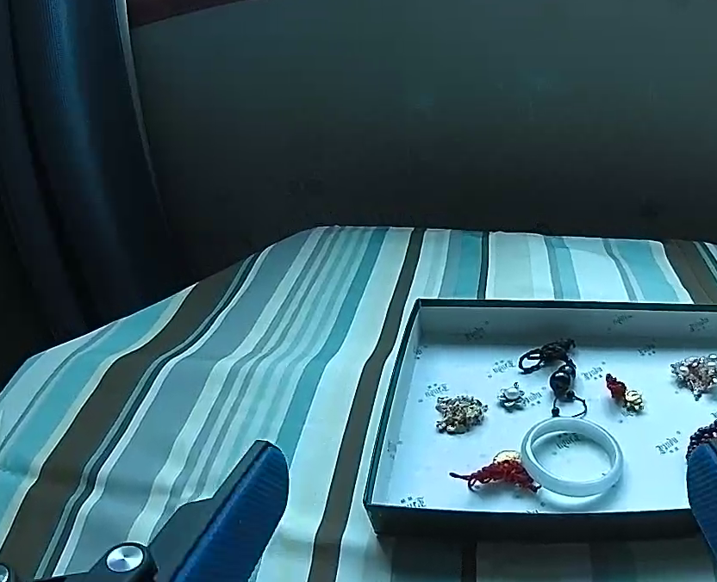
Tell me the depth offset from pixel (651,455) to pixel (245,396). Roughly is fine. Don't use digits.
Five inches.
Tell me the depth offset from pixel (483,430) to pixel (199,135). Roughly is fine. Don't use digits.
Twenty-two inches.
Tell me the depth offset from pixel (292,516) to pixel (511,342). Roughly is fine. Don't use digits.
Four inches.
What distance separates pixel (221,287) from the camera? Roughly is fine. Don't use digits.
Twenty-five inches.
